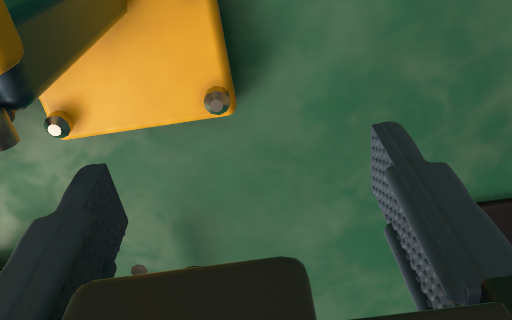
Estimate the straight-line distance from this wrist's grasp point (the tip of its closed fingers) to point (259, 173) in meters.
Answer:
0.159

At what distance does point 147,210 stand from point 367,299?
0.215 m

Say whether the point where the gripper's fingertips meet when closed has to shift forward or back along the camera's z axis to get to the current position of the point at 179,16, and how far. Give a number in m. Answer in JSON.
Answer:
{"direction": "forward", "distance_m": 0.080}

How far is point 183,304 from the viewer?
0.166 ft

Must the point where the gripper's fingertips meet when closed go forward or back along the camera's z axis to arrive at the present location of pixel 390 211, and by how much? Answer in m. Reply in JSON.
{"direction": "back", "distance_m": 0.023}

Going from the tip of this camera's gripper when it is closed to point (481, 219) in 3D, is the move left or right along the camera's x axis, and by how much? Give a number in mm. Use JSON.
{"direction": "right", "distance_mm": 58}

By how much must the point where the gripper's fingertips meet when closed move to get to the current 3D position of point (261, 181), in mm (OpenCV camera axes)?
(9, 10, 162)

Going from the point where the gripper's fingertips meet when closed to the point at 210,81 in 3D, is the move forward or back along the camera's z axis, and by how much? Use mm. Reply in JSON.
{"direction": "forward", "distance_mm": 100}

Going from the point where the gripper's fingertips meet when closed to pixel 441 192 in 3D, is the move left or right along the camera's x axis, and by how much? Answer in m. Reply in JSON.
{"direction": "right", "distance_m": 0.053}

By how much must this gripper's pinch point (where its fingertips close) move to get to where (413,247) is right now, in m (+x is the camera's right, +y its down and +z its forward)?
(0.048, 0.018, -0.041)

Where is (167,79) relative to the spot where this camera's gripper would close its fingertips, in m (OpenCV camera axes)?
(-0.048, -0.054, 0.098)

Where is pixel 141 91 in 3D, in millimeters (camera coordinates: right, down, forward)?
(-70, -42, 260)

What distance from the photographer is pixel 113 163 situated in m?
0.309

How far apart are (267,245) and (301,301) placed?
309mm

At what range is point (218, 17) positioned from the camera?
243 mm

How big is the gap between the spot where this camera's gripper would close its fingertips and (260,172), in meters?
0.158

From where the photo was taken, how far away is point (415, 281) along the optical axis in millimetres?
116

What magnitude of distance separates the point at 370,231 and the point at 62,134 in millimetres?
241

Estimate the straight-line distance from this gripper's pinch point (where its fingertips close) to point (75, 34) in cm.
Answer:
8.2

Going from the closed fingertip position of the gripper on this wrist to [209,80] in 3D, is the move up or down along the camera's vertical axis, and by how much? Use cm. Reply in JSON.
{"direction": "up", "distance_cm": 5.4}
